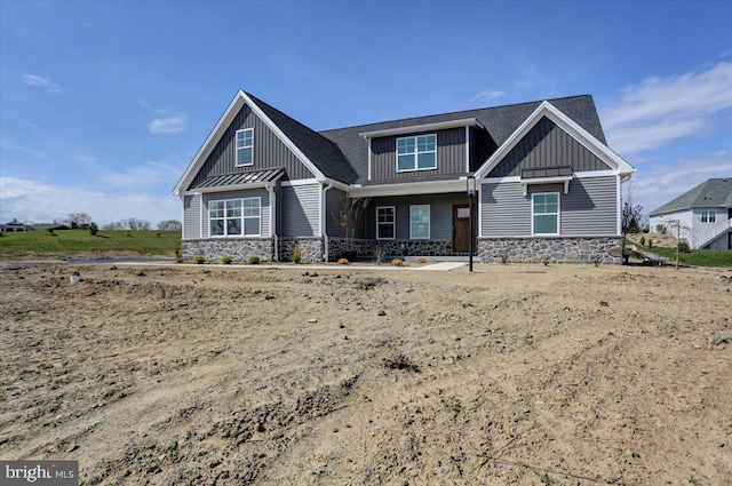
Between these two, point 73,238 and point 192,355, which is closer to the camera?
point 192,355

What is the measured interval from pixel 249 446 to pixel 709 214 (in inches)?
1896

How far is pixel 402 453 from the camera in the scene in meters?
2.43

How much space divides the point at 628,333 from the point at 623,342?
0.43 meters

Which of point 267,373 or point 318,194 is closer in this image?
point 267,373

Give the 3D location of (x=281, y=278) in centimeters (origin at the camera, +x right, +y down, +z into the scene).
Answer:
(-209, 88, 995)

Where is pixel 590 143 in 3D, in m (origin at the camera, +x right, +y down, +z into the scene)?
(7.97, -3.53, 14.18)

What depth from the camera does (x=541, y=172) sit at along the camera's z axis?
1465 cm

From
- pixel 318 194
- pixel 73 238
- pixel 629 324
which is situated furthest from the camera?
pixel 73 238

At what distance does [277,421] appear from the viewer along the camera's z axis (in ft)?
9.20

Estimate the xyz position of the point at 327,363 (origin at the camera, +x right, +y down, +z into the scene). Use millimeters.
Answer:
(-376, 1179, 3924)

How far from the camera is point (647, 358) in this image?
153 inches

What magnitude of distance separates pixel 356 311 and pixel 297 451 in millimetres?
3824

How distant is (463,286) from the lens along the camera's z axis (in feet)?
26.2

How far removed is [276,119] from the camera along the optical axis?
59.3 ft

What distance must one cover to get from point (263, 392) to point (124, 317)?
3.88m

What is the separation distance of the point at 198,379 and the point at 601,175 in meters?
14.8

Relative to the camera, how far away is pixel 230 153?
1870 centimetres

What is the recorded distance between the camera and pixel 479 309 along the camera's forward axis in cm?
604

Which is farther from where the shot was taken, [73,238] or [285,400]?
[73,238]

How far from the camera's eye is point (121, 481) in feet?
7.25

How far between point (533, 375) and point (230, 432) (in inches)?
100.0

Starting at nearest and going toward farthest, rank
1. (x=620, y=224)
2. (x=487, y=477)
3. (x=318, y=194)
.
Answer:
(x=487, y=477), (x=620, y=224), (x=318, y=194)
